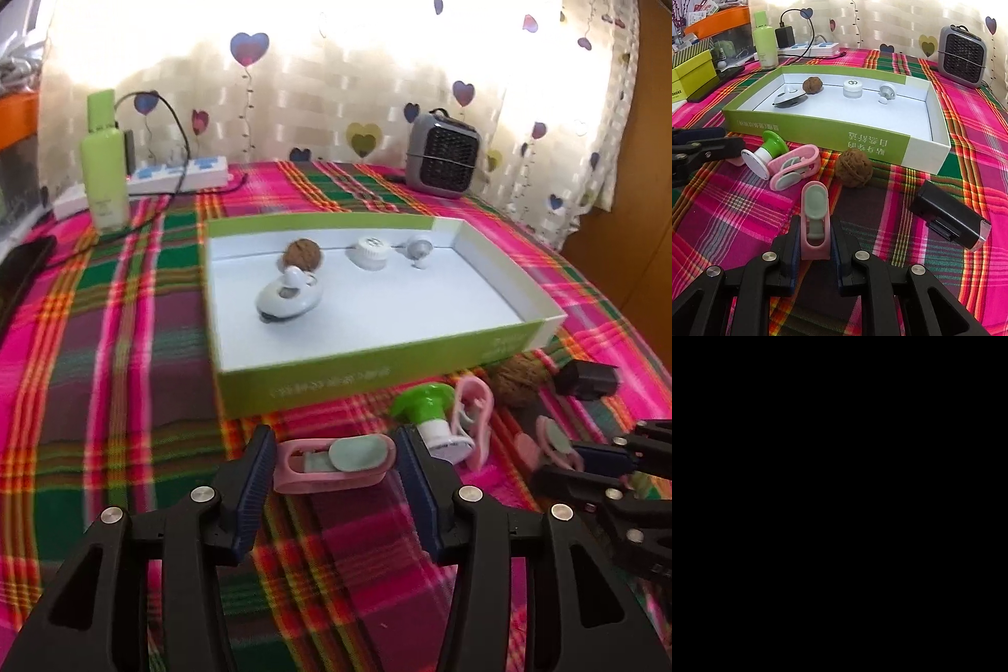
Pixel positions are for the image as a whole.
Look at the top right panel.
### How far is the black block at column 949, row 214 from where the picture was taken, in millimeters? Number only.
105

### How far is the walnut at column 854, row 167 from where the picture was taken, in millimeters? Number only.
133

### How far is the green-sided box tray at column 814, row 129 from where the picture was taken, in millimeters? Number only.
161

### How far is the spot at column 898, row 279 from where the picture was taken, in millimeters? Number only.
67

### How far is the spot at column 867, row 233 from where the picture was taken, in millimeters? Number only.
123

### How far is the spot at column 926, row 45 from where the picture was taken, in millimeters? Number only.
434

